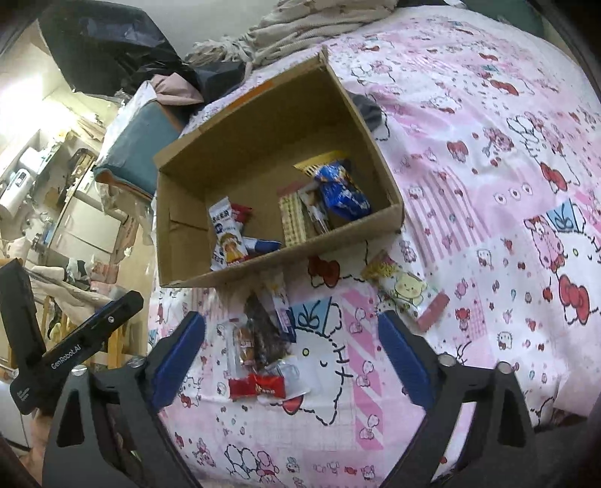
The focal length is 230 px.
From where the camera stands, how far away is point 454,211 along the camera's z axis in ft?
0.635

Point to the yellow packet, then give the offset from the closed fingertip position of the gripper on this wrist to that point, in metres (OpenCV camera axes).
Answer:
(400,289), offset (0.100, 0.000, 0.066)

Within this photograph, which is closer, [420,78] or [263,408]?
[263,408]

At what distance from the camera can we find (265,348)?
240 millimetres

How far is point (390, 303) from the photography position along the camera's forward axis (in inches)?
8.23

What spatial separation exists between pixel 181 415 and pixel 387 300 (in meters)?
0.340

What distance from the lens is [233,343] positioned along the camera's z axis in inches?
10.38

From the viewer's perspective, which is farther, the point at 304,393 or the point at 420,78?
the point at 420,78

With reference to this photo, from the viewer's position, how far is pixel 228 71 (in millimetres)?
718

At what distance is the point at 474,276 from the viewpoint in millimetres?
164

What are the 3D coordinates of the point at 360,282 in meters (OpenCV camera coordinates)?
(0.074, 0.034, 0.236)

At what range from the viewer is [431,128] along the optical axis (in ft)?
0.777

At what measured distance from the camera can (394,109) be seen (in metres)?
0.283

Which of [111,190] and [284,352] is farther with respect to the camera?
[111,190]

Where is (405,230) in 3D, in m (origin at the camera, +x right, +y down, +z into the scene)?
(0.125, -0.021, 0.230)

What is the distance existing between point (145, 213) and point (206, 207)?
21.05 inches

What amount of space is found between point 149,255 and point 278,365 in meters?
1.689

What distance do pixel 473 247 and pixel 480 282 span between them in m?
0.034
